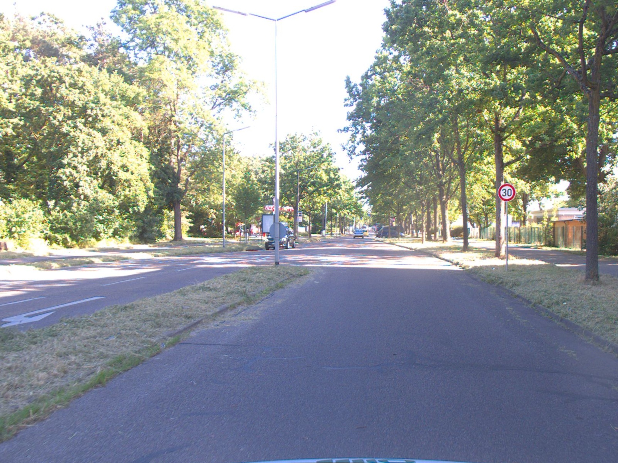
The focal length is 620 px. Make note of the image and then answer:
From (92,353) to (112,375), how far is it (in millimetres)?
877

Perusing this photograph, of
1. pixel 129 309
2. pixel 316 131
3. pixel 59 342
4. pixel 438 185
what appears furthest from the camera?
pixel 316 131

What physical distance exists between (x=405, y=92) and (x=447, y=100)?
48.0ft

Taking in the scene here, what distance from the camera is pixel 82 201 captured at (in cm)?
4389

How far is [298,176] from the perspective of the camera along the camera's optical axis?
78062 millimetres

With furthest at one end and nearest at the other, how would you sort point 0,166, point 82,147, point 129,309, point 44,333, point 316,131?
1. point 316,131
2. point 0,166
3. point 82,147
4. point 129,309
5. point 44,333

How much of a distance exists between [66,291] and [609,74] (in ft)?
48.1

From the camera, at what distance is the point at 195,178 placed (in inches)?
2435

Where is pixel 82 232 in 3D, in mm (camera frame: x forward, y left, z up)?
(41512, 14837, -46)

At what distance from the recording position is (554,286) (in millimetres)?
13895

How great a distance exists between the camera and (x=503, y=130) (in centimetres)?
2616

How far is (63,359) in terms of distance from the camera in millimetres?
6933

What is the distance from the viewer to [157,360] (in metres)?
7.22

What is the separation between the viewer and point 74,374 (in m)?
6.34

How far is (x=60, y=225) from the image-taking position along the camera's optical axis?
41141mm

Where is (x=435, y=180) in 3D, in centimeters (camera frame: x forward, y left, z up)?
(5002, -1021, 391)

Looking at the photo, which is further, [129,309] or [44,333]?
[129,309]

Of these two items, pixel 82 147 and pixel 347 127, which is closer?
pixel 82 147

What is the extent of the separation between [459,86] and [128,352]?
18.8 meters

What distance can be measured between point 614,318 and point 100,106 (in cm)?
3919

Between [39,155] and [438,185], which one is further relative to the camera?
[438,185]

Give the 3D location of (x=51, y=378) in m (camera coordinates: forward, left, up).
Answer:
(6.13, 2.48, -1.35)

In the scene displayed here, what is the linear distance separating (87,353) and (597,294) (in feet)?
31.7
